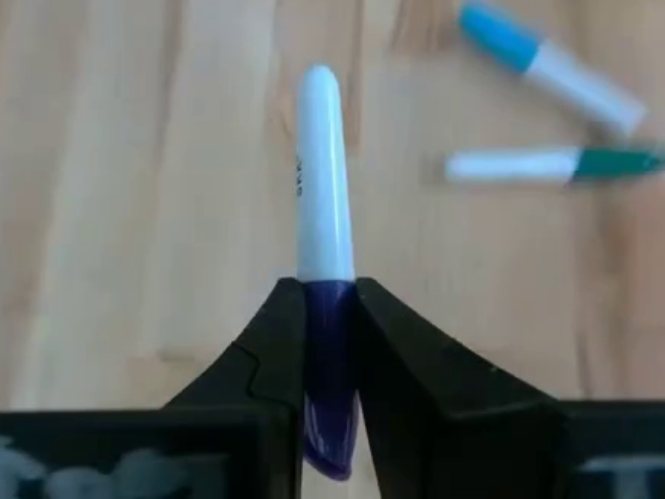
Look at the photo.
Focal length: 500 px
What is the longest dimension of the blue-capped marker at pixel (550, 67)?
about 9.1 cm
Is the purple cap nearer to the camera than the green-capped marker at pixel (562, 165), or the other way round?
the purple cap
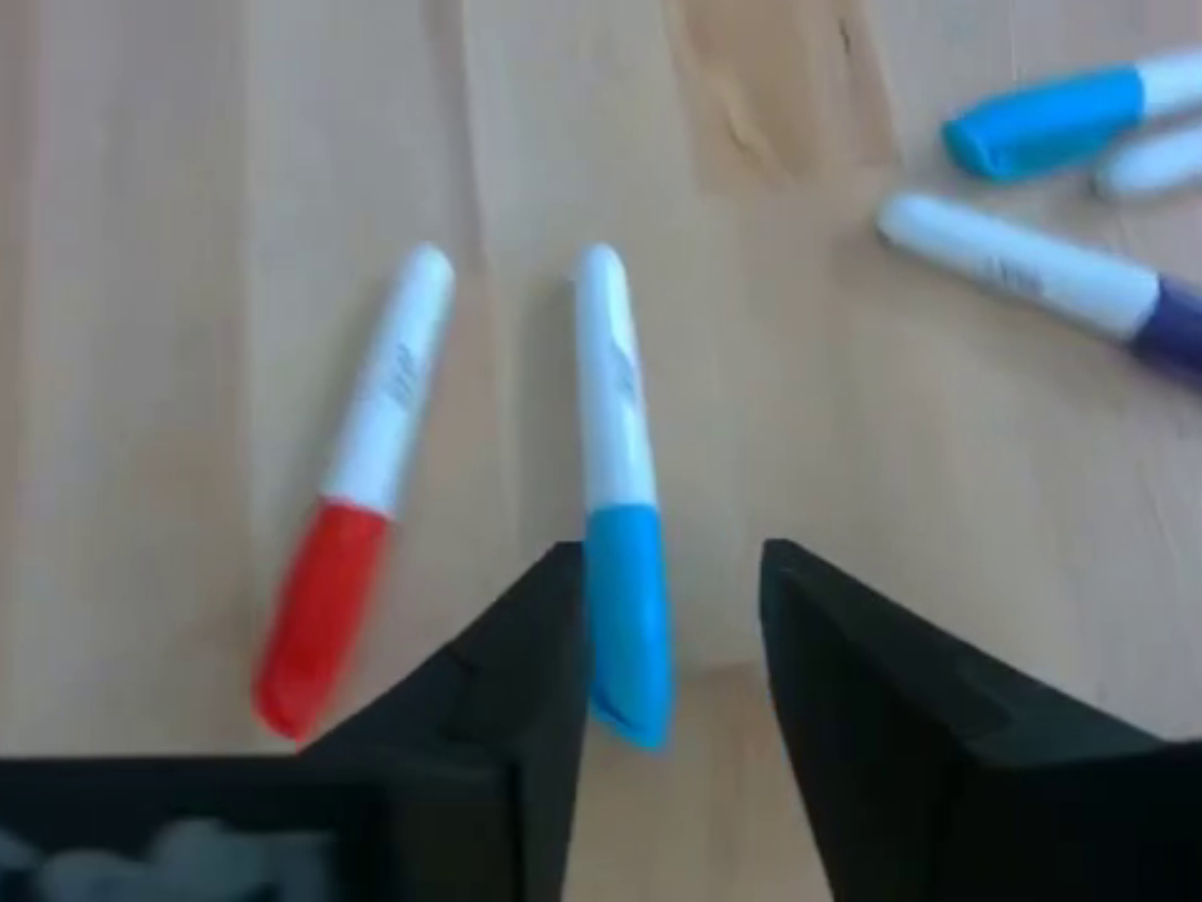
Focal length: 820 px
What is the longest dimension of the red-capped marker at pixel (349, 502)?
about 9.1 cm
